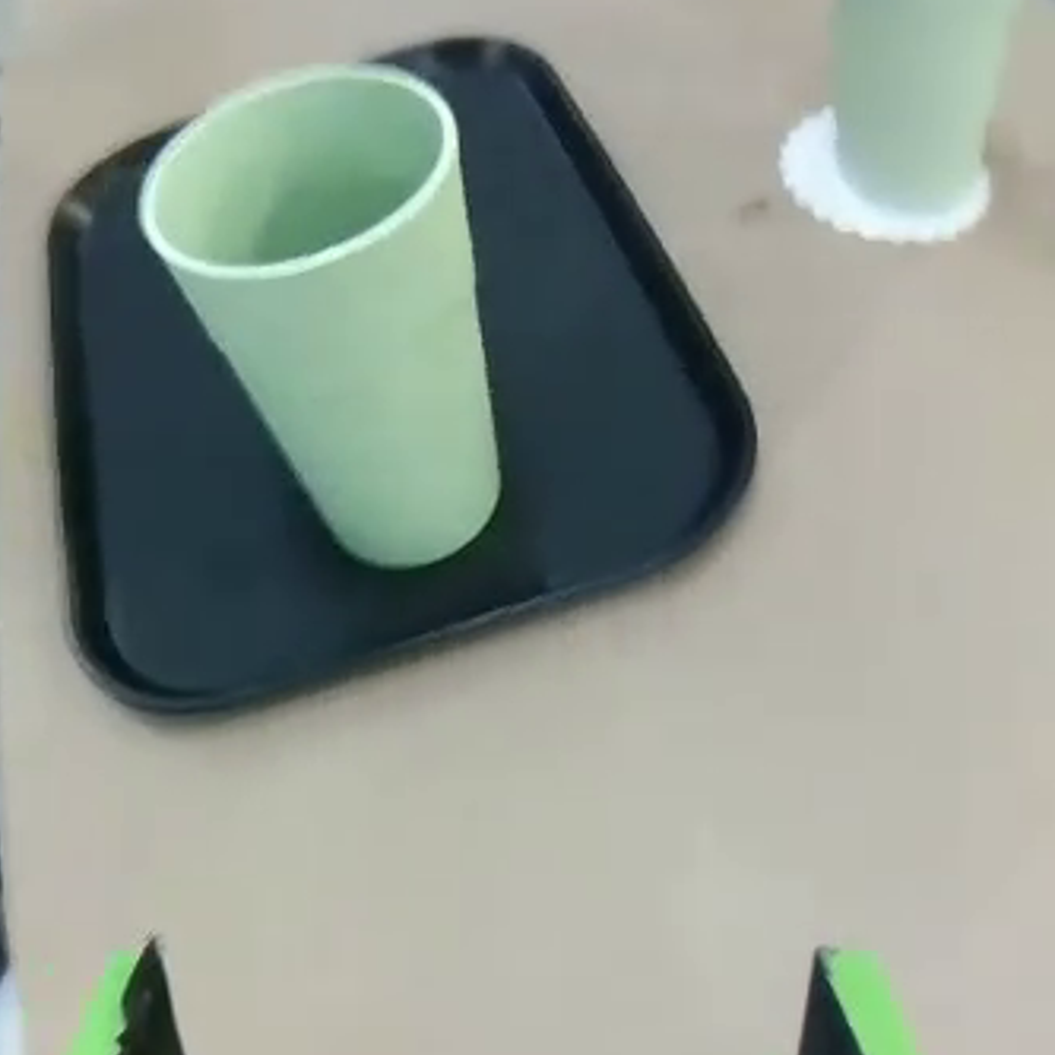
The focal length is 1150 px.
From the camera, how far is the coaster at pixel (815, 179)? Answer: ~471mm.
What's the cup at pixel (308, 207)'s width? Answer: ~76mm.
Is it the cup at pixel (308, 207) or the black tray that's closer to the camera? Answer: The cup.
